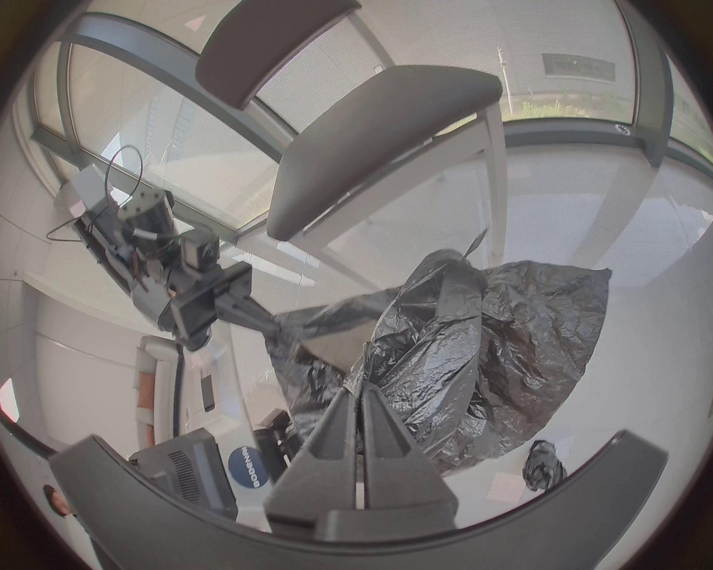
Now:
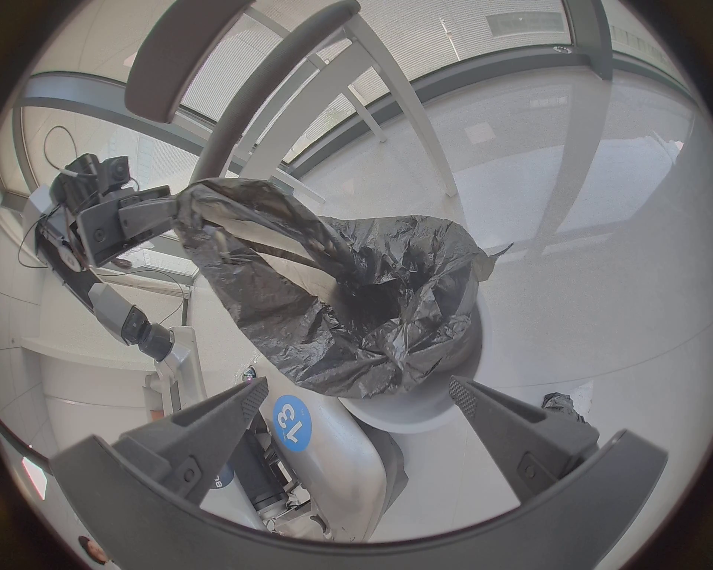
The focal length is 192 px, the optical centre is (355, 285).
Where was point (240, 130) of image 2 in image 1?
[364, 177]
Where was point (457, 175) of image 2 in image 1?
[505, 236]
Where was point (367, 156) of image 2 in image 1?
[422, 189]
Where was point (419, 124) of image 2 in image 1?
[497, 199]
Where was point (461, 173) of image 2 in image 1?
[509, 235]
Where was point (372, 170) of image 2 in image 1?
[425, 205]
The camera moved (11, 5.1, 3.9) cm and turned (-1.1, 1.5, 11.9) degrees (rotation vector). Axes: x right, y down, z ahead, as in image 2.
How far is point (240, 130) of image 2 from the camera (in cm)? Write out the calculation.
Same point in image 1: (364, 177)
Lens distortion: too large to triangulate
Depth ≈ 15.9 cm
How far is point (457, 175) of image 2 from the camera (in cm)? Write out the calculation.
Same point in image 1: (505, 236)
Lens distortion: too large to triangulate
Depth ≈ 41.2 cm
